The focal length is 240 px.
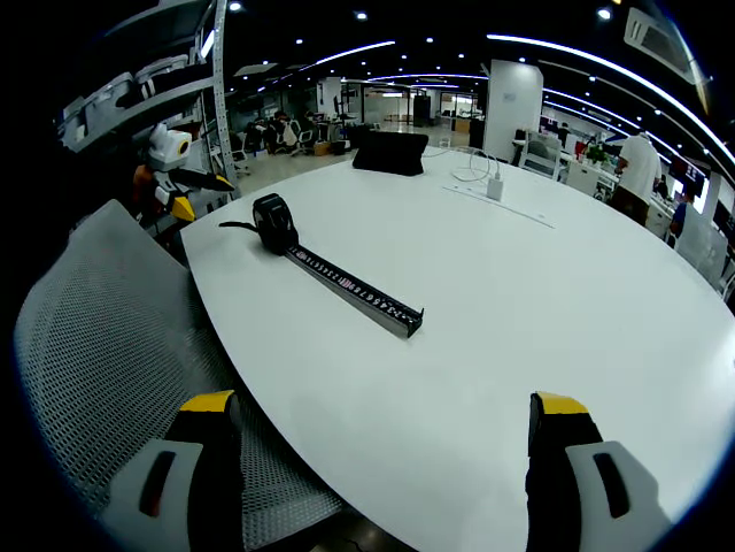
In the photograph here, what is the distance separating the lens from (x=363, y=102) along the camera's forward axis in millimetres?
4837

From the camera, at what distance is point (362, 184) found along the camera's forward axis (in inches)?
23.90

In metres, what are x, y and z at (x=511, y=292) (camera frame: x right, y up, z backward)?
(0.176, -0.013, -0.285)

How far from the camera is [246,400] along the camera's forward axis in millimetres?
195

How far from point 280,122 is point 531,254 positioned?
5.657m

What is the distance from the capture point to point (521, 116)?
3.932 metres

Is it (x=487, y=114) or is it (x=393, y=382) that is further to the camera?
(x=487, y=114)

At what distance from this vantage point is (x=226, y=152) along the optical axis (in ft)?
2.773

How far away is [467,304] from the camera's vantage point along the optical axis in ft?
0.900

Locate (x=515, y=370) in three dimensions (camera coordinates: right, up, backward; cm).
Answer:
(13.6, -8.7, -20.2)

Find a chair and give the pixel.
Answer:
[105,346]

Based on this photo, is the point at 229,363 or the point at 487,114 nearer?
the point at 229,363

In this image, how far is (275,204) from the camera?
0.331 m

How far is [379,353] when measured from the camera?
22.8cm

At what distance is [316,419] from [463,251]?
0.305m

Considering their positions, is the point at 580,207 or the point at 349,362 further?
the point at 580,207

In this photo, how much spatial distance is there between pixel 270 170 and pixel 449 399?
440.7 cm

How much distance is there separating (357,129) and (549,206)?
4.801 metres
